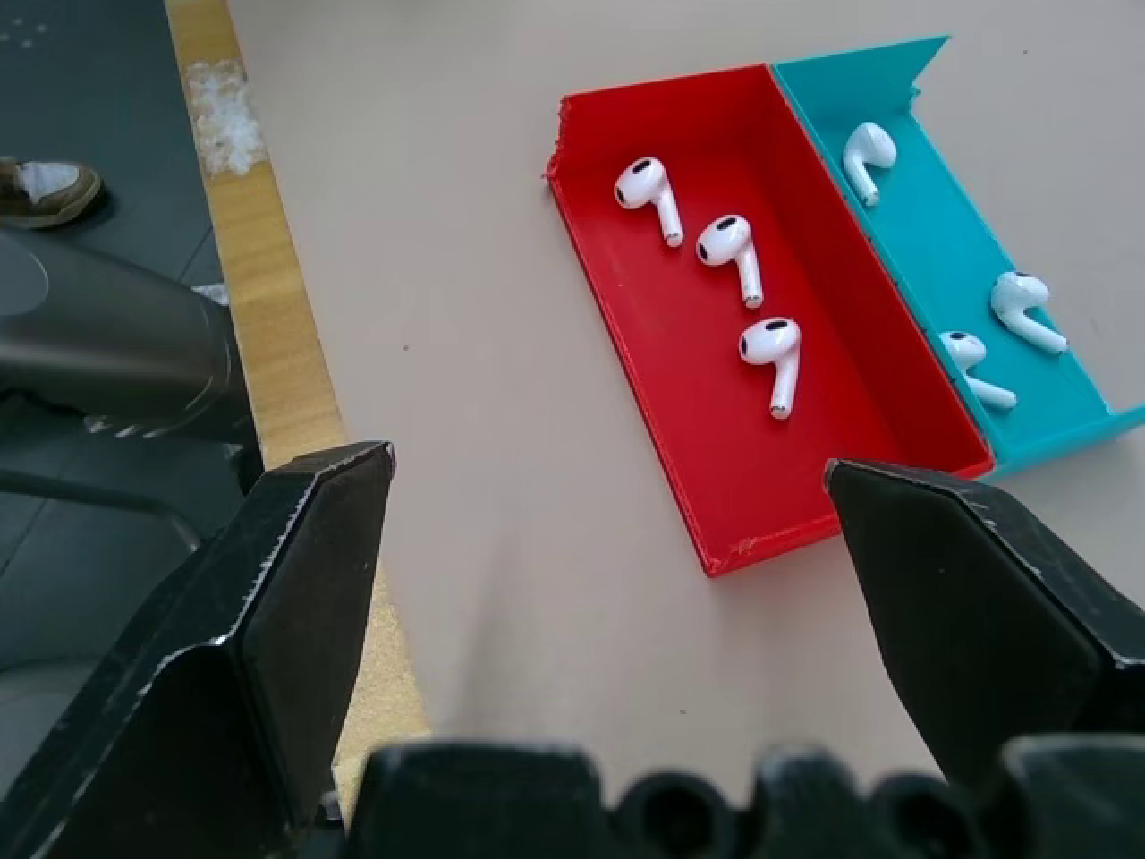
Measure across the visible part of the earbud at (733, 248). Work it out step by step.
Physical size ≈ 2.4 cm
Endpoints: (710, 225), (762, 279)
Size in pixels = √((762 − 710)² + (279 − 225)²) = 75 px
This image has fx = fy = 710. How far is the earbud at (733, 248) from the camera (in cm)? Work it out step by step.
Distance from the camera = focal length × physical size ÷ size in pixels = 710 × 2.4 ÷ 75 = 22.7 cm
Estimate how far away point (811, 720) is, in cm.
17.6
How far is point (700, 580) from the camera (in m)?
0.190
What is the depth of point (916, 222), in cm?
24.7
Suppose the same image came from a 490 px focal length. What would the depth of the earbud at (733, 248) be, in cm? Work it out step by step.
Distance from the camera = focal length × physical size ÷ size in pixels = 490 × 2.4 ÷ 75 = 15.7 cm
